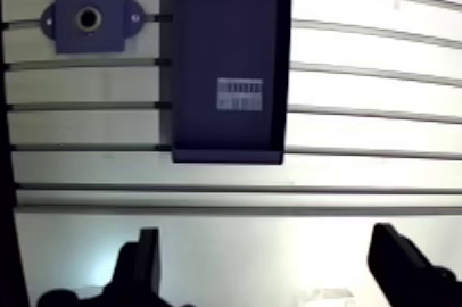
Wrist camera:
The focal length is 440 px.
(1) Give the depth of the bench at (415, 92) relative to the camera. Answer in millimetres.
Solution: 485
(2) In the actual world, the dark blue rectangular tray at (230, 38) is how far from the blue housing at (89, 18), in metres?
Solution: 0.156
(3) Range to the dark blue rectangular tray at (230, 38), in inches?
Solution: 18.1
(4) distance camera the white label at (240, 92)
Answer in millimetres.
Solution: 481
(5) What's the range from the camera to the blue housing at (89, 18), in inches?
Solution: 17.3
